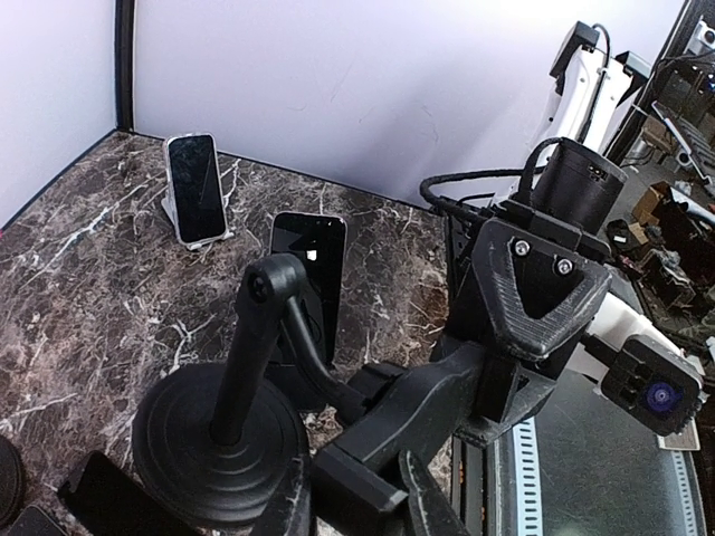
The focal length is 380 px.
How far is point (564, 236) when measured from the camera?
0.163 metres

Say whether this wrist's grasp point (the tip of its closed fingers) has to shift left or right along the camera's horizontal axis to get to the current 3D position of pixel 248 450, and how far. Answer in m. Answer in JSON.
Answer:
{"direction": "left", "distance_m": 0.060}

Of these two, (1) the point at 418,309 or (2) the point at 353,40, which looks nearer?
(1) the point at 418,309

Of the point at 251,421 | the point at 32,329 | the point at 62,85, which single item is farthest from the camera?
the point at 62,85

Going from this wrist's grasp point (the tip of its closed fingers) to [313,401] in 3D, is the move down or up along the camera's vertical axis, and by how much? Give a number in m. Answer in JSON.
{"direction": "down", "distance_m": 0.090}

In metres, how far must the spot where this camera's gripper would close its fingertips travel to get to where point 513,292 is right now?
0.077

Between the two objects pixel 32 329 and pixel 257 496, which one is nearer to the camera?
pixel 257 496

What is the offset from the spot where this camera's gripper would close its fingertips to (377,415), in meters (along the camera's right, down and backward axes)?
(0.005, -0.017, 0.000)

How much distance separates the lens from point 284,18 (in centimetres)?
56.9

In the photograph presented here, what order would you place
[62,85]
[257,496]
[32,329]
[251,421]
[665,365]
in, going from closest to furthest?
[665,365], [257,496], [251,421], [32,329], [62,85]

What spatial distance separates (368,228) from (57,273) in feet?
1.606

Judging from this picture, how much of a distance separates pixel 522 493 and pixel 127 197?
27.88 inches

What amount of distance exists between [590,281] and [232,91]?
728 mm

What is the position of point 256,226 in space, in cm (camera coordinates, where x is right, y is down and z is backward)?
(-14.1, -6.7, -57.8)

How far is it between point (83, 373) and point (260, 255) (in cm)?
29.1

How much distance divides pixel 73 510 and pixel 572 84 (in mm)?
626

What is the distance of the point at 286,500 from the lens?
0.238 ft

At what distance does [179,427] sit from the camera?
7.98 inches

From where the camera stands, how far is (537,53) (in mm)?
538

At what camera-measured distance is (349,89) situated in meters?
0.652

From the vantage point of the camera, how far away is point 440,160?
2.367ft

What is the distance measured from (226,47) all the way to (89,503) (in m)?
0.733

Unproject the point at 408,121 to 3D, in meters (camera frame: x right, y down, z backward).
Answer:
(0.113, -0.278, -0.677)

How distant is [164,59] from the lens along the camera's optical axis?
2.094 feet

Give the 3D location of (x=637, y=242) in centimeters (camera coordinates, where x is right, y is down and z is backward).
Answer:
(245.7, -22.4, -260.6)

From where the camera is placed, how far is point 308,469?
86 mm

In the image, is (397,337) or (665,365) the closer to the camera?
(665,365)
